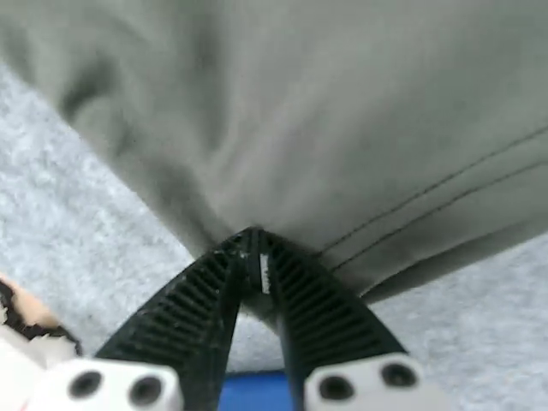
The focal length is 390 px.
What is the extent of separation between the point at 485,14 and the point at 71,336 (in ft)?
0.899

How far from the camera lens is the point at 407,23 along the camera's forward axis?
3.95 inches

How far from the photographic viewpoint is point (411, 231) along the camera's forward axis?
5.08 inches

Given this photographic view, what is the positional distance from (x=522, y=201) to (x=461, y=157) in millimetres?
23

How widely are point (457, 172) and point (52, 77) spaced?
0.137 meters

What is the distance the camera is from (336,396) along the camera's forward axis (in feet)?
0.249

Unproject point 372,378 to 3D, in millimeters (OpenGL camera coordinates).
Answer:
(20, -34, -74)

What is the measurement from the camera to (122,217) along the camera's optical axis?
174mm

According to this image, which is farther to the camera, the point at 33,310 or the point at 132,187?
the point at 33,310

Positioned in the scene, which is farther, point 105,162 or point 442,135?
point 105,162

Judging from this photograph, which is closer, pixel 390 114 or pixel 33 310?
pixel 390 114

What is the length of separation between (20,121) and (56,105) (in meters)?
0.026

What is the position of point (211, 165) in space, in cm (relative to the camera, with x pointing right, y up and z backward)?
(-2.1, 1.2, -14.1)

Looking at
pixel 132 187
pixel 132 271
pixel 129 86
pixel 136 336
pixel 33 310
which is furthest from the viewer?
pixel 33 310

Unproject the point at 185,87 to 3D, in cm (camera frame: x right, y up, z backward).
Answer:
(-2.8, 3.7, -12.8)

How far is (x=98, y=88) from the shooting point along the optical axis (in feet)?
0.444

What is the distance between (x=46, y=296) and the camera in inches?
9.04

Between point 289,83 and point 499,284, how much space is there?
0.356 feet

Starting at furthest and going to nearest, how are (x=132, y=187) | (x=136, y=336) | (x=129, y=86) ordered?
(x=132, y=187) → (x=129, y=86) → (x=136, y=336)

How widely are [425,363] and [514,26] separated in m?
0.150

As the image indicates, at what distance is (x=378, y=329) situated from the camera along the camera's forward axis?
0.090 metres

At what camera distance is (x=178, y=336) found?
8.9 cm

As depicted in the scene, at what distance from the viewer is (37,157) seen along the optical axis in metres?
0.165
